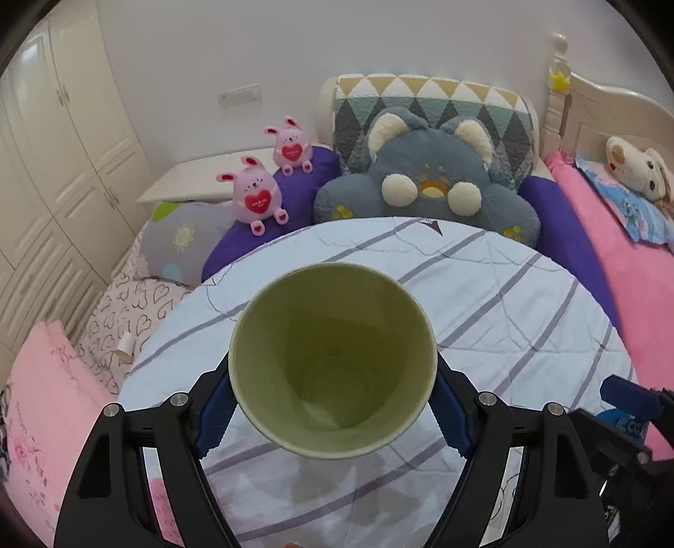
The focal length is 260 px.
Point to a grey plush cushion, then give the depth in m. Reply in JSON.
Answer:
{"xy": [421, 181], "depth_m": 0.626}

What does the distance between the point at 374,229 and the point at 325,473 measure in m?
0.24

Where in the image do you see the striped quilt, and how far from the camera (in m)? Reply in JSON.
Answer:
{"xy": [506, 304], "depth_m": 0.198}

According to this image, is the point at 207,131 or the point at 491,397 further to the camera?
the point at 207,131

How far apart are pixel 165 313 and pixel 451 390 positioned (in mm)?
981

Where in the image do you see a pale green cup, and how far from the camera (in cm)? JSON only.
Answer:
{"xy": [333, 358], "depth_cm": 15.5}

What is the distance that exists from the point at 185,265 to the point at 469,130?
1.01 m

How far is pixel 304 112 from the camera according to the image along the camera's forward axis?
935mm

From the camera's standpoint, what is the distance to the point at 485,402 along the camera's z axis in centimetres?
6.7

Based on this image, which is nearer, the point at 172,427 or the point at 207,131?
the point at 172,427

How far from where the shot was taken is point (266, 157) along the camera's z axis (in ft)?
3.44

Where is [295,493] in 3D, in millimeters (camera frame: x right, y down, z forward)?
(-25, 147, 130)

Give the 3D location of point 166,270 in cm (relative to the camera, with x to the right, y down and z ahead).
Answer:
(-65.1, -2.6, 87.5)

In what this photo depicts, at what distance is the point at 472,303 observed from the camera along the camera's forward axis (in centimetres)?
20.6

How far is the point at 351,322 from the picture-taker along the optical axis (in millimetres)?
133

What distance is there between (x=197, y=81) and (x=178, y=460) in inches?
57.06

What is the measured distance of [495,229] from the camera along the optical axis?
22.31 inches

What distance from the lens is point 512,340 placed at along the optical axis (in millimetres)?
176

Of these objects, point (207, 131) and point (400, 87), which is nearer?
point (400, 87)

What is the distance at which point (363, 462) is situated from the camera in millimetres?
142
